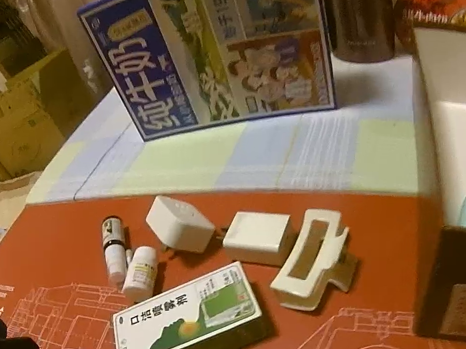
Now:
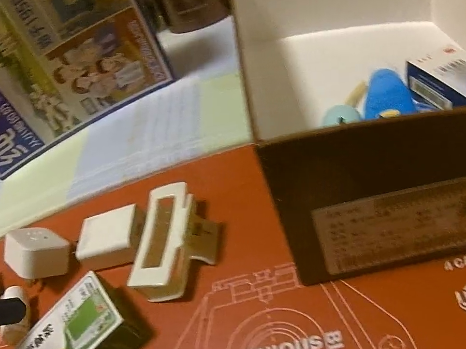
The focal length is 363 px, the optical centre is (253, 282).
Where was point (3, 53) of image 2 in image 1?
[186, 29]
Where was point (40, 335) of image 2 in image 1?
[172, 301]
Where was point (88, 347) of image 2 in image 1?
[221, 327]
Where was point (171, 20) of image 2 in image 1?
[338, 45]
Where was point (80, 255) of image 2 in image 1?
[226, 242]
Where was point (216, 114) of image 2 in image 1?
[371, 156]
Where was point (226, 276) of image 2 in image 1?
[354, 306]
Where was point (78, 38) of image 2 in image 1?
[262, 41]
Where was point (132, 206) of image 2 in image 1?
[286, 217]
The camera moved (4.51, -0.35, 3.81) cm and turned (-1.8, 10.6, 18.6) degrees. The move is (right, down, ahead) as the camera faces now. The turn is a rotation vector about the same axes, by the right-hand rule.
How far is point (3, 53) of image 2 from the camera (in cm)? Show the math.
In image 1: (186, 29)
Lens distortion: too large to triangulate
Depth by eye ≈ 26.2 cm
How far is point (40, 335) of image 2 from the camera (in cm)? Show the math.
In image 1: (172, 301)
Lens distortion: too large to triangulate
Depth by eye ≈ 22.2 cm
